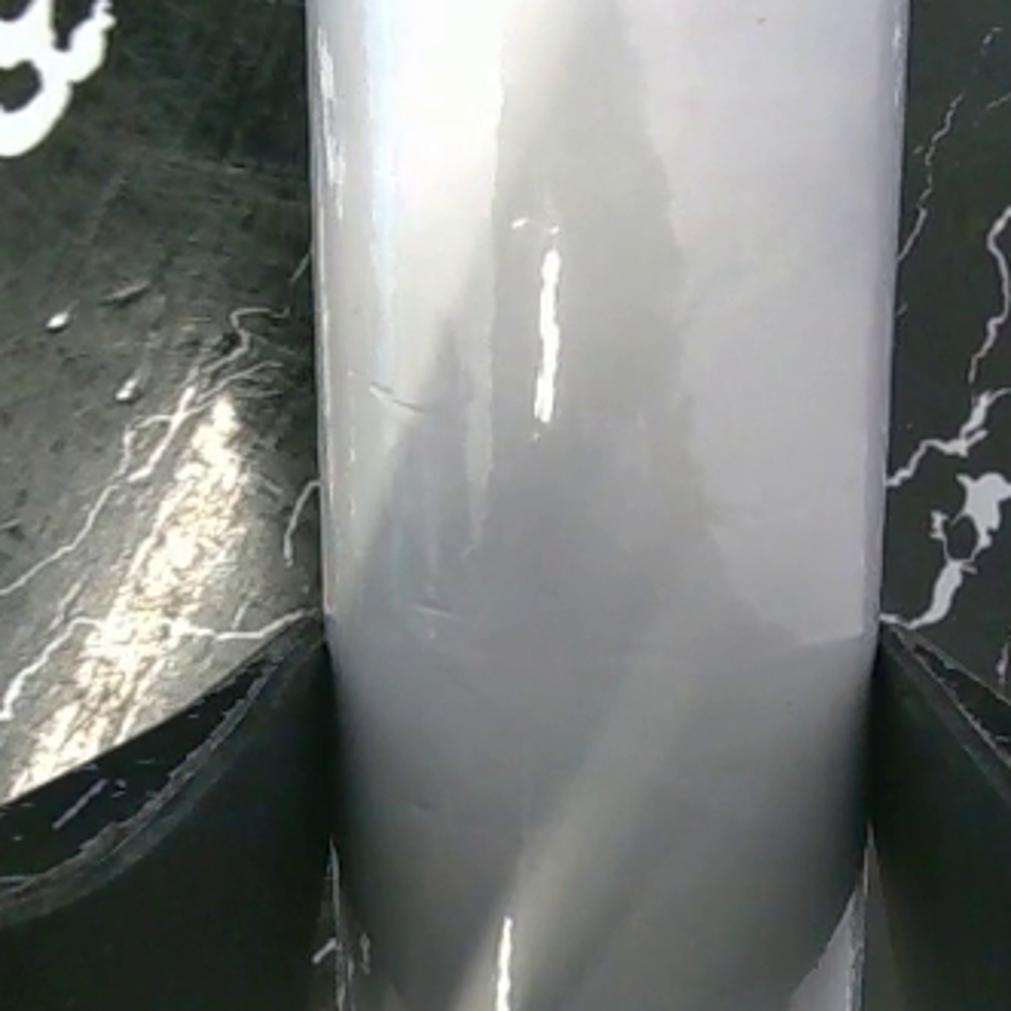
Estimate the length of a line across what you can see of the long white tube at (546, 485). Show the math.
True size ~ 5.6 cm
Endpoints: (325, 485), (881, 485)
Size in pixels = 881 - 325 = 556 px
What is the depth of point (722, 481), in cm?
10.9
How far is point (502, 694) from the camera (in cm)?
11.2
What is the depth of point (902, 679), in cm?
12.6
